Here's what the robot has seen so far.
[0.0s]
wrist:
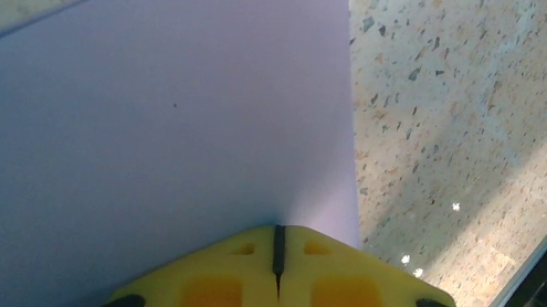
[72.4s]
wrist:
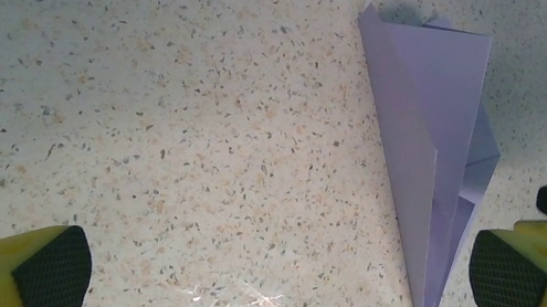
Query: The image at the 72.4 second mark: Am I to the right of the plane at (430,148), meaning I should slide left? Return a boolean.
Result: false
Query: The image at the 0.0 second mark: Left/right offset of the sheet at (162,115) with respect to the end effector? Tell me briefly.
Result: Should be 1.7 cm left.
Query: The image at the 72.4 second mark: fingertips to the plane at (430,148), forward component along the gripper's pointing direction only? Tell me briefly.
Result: Roughly 13.3 cm ahead of the tips.
